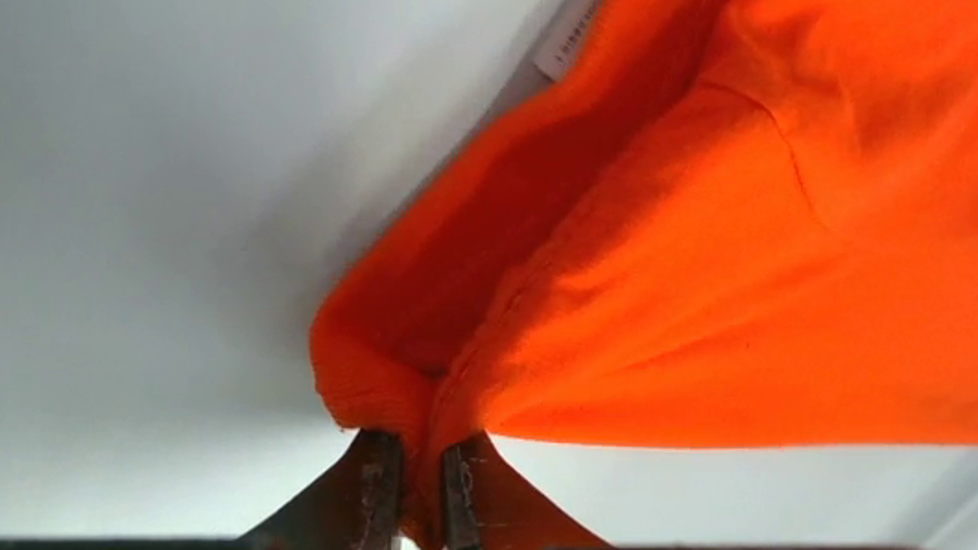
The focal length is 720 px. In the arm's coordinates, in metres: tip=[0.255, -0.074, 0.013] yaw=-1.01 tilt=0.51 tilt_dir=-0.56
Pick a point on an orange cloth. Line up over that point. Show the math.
Orange cloth: at (739, 237)
Where the gripper would land: (413, 392)
Gap right in the image ≈ 0.067 m
Gap up in the image ≈ 0.028 m
Image right, in the arm's axes = (cos(yaw), sin(yaw)) = (cos(-1.01), sin(-1.01)) = (0.532, -0.847)
Image up, in the arm's axes = (-sin(yaw), cos(yaw)) = (0.847, 0.532)
Move = gap right · image right + gap up · image up = 0.067 · (0.532, -0.847) + 0.028 · (0.847, 0.532) = (0.059, -0.042) m
New position = tip + move = (0.255, -0.074) + (0.059, -0.042) = (0.314, -0.116) m
Length of the move = √(0.059² + (-0.042)²) = 0.072 m
Lined up before the move (within 0.02 m)? 0.072 ≥ 0.02, so no
